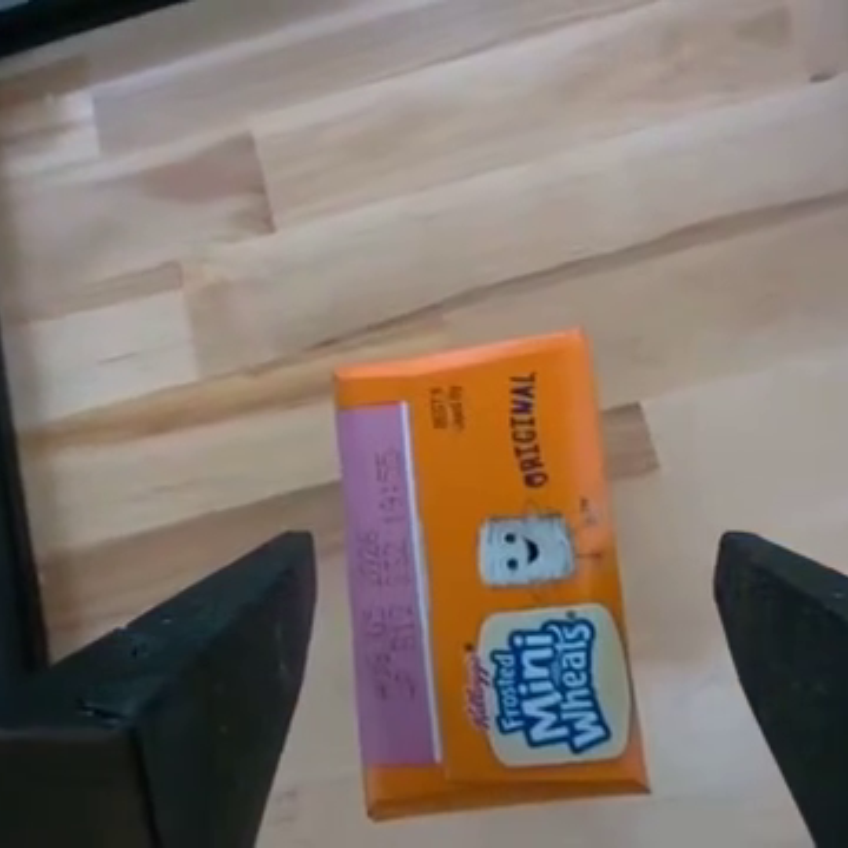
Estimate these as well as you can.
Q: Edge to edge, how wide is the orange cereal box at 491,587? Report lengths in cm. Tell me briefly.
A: The orange cereal box at 491,587 is roughly 4.1 cm across.
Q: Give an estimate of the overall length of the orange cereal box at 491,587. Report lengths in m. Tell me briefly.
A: The longest visible dimension of the orange cereal box at 491,587 is 0.069 m.
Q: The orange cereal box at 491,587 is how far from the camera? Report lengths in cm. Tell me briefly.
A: Looking through the camera, the orange cereal box at 491,587 is about 11.5 cm away.
